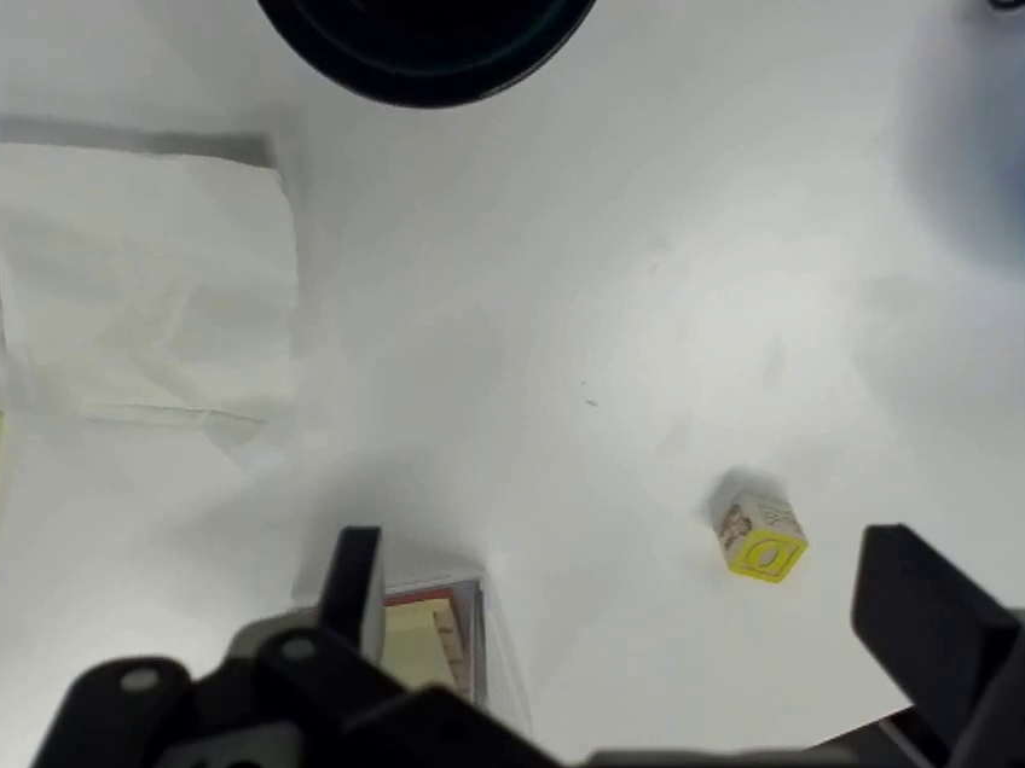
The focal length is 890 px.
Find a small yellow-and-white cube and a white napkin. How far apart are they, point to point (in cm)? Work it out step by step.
Small yellow-and-white cube: pixel (762, 535), depth: about 44.0 cm
White napkin: pixel (144, 239), depth: about 37.7 cm
Difference across the image: about 31.3 cm
Depth difference = 44.0 - 37.7 = 6.3 cm
Straight-line distance = sqrt(difference across the image^2 + depth difference^2) = sqrt(31.3^2 + 6.3^2) = 31.9 cm
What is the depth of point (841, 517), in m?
0.477
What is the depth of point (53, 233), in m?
0.377
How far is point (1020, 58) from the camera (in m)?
0.341
